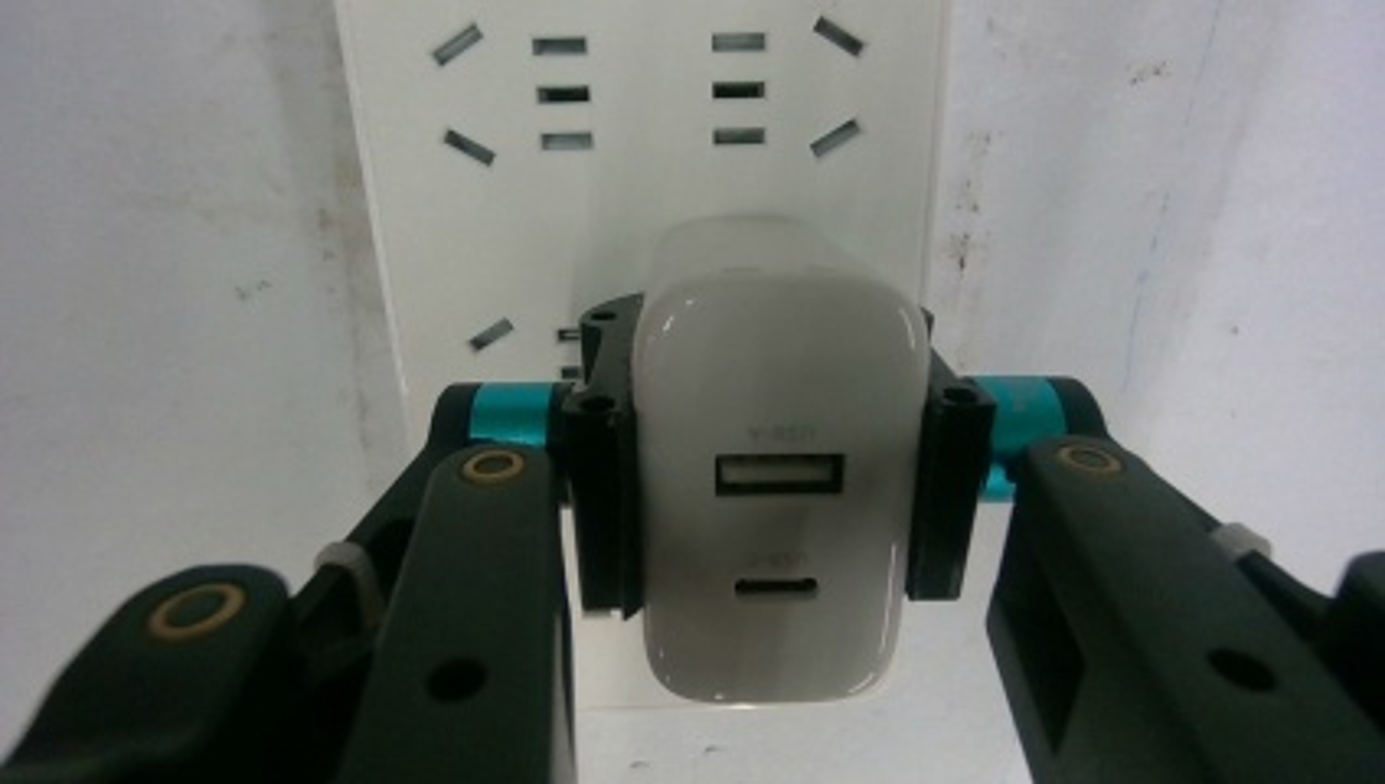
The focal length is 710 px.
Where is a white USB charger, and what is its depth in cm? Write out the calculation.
Position in the image: (772, 504)
Edge pixels: (641, 460), (916, 460)
Span in pixels = 916 - 641 = 275 px
True span ≈ 3.3 cm
Depth = focal length × true span / span in pixels = 710 × 3.3 / 275 = 8.5 cm
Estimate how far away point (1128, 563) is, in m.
0.062
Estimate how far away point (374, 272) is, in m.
0.137
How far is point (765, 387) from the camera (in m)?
0.082
